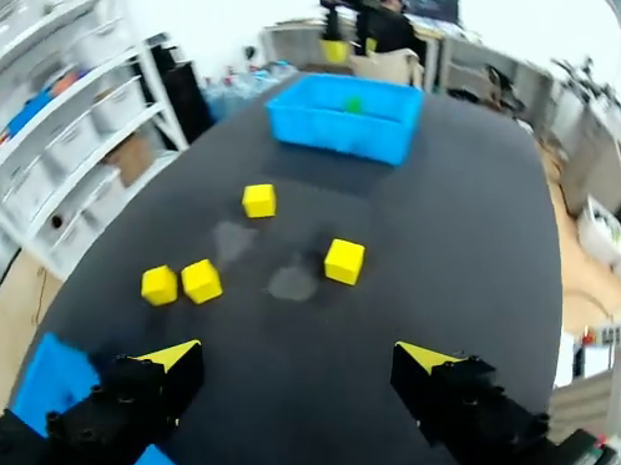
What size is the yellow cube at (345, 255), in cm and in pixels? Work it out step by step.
Actual size: about 4.0 cm
Edge pixels: (337, 279), (350, 242)
Size in pixels = sqrt((350 - 337)^2 + (279 - 242)^2) = 39 px
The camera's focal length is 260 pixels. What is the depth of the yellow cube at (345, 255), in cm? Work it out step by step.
Distance from the camera = focal length * actual size / size in pixels = 260 * 4.0 / 39 = 26.7 cm
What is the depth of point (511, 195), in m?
0.306
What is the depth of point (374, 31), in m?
1.085
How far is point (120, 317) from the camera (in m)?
0.274
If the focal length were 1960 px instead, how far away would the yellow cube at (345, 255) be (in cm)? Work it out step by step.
Distance from the camera = focal length * actual size / size in pixels = 1960 * 4.0 / 39 = 201.0 cm
